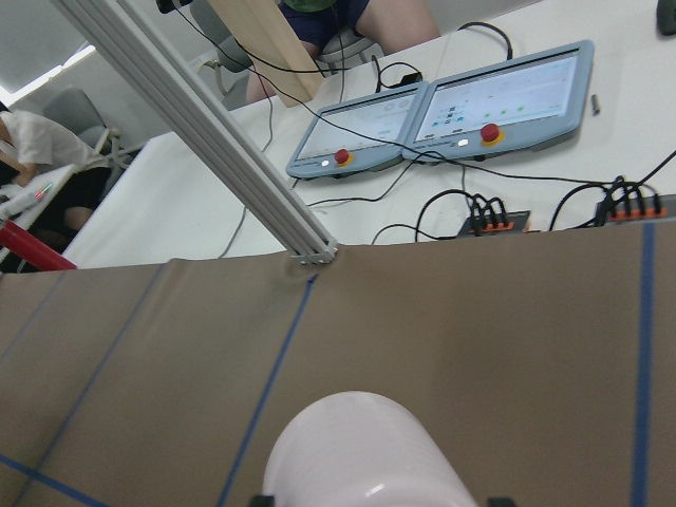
- What distance is there between pixel (447,36) and pixel (449,144) (m)?
= 0.408
- Estimate the distance between the camera and pixel (449,144). (Unit: m)
= 0.834
- Which is the more faraway one, pixel (447,36) or pixel (475,315)?
= pixel (447,36)
- What's the z-distance of pixel (617,353) from the camera (m)?
= 0.422
- Please estimate how far pixel (367,275) lies from pixel (376,102). (Unit: m)
= 0.538
- Tell me if pixel (376,102) is nearer to the camera than 2m. Return a boolean.
= true
- Not the pixel distance, the real one: how far is pixel (617,353) from pixel (474,351) (m)?
= 0.127
